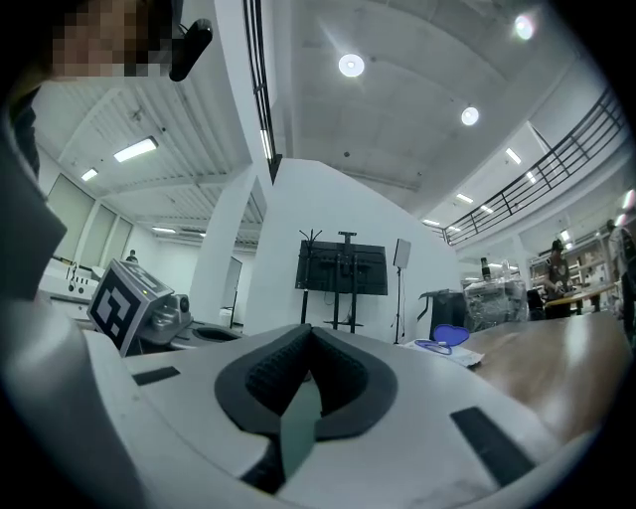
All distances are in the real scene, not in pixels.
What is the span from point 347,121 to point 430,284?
476.5cm

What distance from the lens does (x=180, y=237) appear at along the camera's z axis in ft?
13.781

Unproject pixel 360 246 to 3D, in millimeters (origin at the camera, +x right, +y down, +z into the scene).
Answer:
(622, -98, 2001)

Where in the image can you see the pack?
(444, 346)

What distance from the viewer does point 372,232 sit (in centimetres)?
240.8

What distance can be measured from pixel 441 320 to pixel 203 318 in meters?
2.562

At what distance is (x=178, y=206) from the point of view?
2.859 m

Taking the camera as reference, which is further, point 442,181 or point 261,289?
point 442,181

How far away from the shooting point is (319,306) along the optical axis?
201.2 cm

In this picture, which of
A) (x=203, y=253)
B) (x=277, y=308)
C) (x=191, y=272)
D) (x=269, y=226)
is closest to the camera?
(x=203, y=253)

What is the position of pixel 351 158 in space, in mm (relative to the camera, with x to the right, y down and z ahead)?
(1300, -3370, 4754)

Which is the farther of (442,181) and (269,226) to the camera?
(442,181)

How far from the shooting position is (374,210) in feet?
8.349

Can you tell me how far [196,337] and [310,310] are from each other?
6.576 feet

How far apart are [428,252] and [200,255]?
343.4 centimetres

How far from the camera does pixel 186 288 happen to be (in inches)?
149.73

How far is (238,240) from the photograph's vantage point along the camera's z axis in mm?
4225

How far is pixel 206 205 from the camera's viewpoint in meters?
2.789
